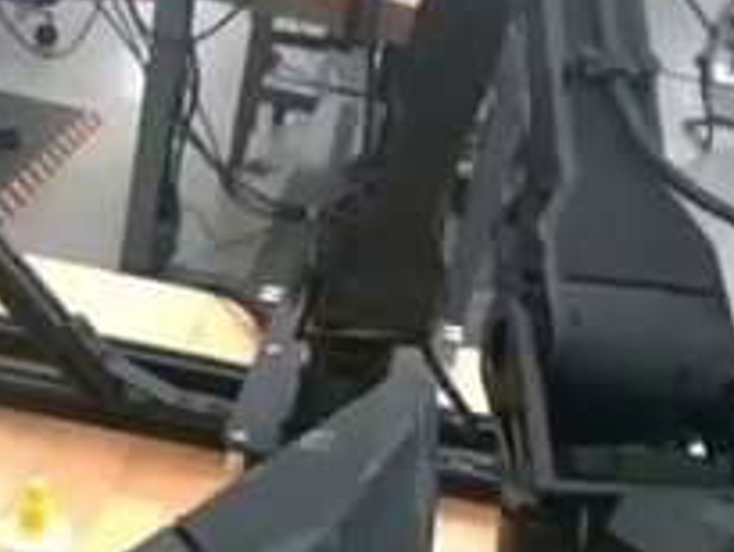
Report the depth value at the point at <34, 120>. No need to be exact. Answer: About 3.22 metres from the camera.
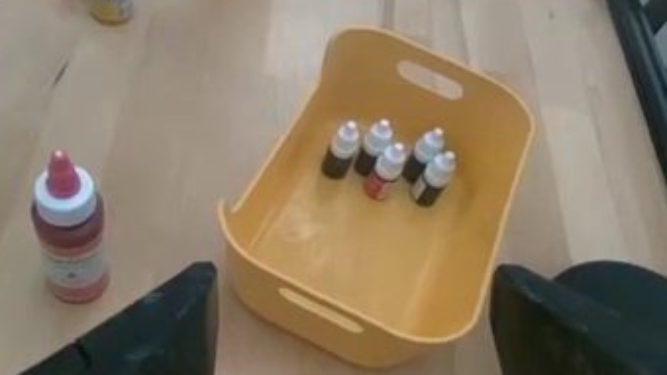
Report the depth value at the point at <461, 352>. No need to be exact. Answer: About 0.40 metres from the camera.
